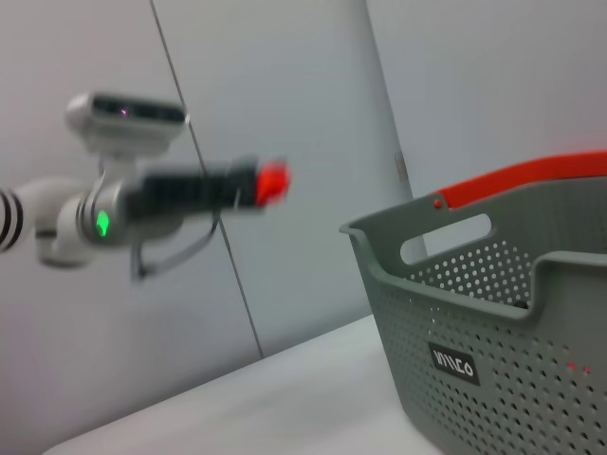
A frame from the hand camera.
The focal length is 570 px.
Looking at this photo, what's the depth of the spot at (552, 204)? 605 millimetres
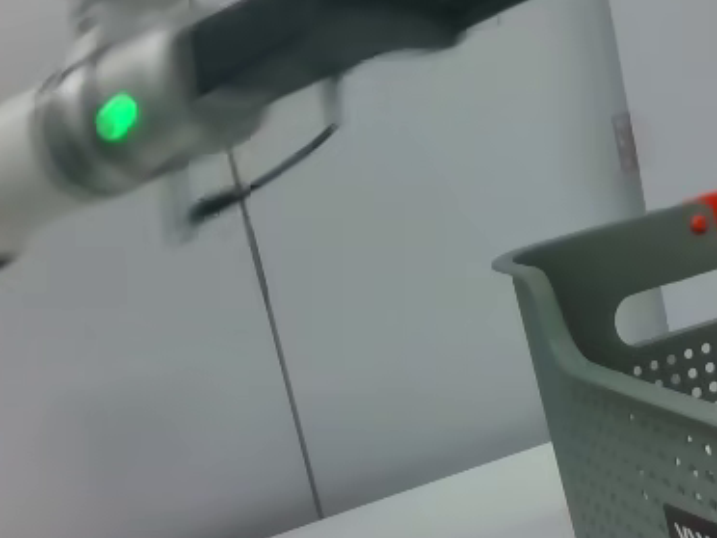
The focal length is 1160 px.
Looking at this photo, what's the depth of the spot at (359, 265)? 859 millimetres
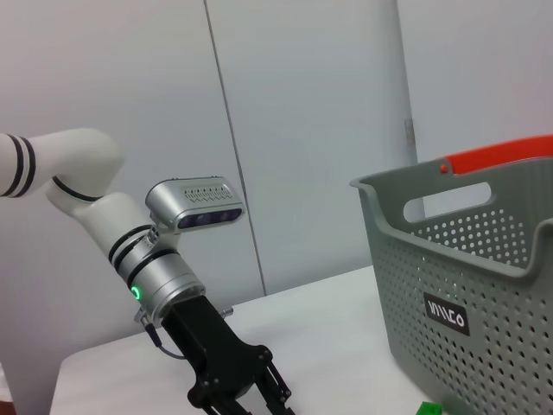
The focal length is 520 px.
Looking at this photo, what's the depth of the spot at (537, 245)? 295 millimetres
